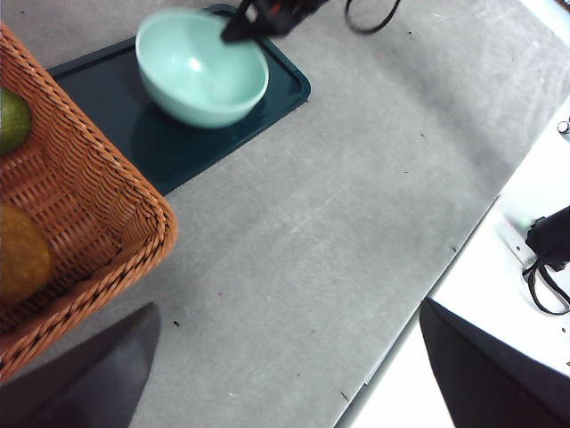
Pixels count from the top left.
**Question:** Horizontally in the photo, is the path from the tray at (171, 152) to the fruit at (14, 111) to the right or to the left? Answer in JSON.
**Answer:** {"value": "left"}

**Question:** Which way, left or right, should the fruit at (14, 111) be dragged across the image to reach the bowl at (207, 80)? Answer in JSON.
**Answer:** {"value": "right"}

**Question:** In this photo, would you say the bowl at (207, 80) is down or up from the tray at (171, 152)? Answer in JSON.
**Answer:** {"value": "up"}

**Question:** Should the gripper be moved down or up in the picture so that it moves toward the fruit at (14, 111)? Answer in JSON.
**Answer:** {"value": "up"}

